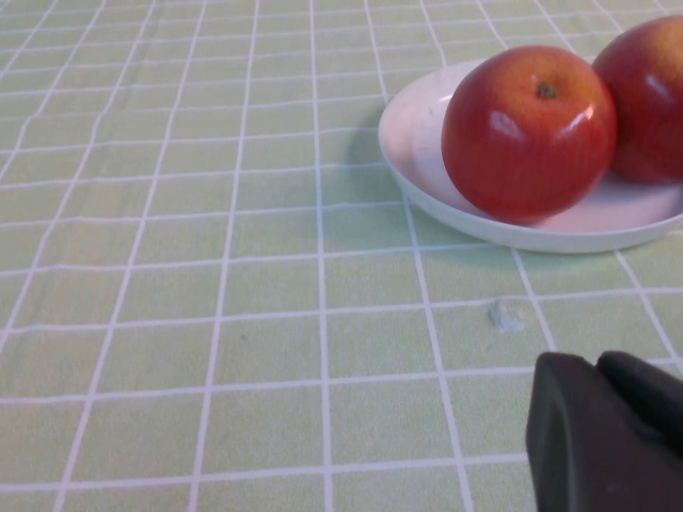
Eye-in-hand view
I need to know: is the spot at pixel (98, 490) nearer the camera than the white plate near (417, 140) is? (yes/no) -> yes
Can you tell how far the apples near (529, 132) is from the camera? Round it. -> Around 28cm.
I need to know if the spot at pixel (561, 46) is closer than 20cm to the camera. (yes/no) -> no
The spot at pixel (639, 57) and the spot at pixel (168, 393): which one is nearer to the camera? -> The spot at pixel (168, 393), I think.
